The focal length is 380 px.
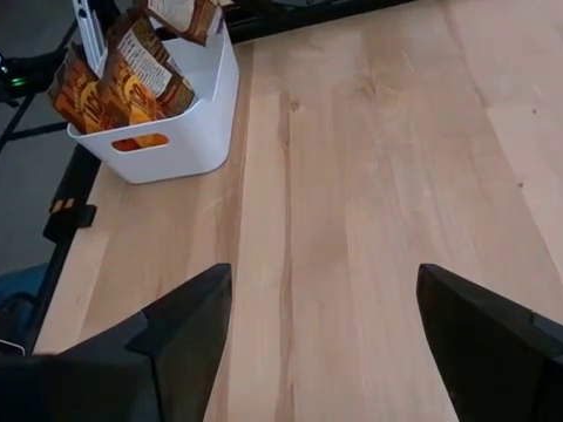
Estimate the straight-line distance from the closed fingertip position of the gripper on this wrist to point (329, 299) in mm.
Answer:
185

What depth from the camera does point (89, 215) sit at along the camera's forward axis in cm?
40.0

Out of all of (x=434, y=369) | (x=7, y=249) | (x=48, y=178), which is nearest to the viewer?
(x=434, y=369)

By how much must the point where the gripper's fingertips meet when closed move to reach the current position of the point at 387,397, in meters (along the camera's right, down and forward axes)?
(0.055, 0.101, 0.131)

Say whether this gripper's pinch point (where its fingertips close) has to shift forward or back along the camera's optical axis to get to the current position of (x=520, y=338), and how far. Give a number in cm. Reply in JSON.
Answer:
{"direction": "back", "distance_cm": 4.4}

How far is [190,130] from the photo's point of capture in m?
0.351

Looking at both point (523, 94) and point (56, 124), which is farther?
point (56, 124)

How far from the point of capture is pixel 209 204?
372 millimetres

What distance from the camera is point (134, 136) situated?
1.154 feet

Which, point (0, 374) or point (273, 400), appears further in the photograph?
point (273, 400)

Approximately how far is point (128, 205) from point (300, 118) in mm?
203

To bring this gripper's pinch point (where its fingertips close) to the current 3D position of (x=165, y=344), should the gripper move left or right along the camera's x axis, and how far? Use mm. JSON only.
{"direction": "left", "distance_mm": 32}

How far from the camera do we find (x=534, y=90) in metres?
0.344

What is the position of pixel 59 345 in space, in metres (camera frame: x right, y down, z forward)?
(-0.190, 0.115, 0.326)

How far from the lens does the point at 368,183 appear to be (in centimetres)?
33.6

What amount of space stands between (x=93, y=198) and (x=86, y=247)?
6.5cm

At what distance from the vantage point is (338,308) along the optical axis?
0.921 feet

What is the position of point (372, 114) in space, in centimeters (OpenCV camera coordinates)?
(9.2, -9.7, 38.2)

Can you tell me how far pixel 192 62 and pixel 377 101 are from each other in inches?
9.72

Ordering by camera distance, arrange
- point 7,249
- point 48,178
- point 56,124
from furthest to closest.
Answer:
point 56,124 → point 48,178 → point 7,249

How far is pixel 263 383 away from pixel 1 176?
7.058ft

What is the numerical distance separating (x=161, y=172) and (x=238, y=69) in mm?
180

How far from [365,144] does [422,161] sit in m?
0.056

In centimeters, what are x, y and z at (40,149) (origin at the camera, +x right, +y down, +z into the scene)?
(-122.3, -31.3, 194.7)

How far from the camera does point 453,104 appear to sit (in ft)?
1.183

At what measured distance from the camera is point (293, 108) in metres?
0.418

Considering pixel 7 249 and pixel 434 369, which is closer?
pixel 434 369
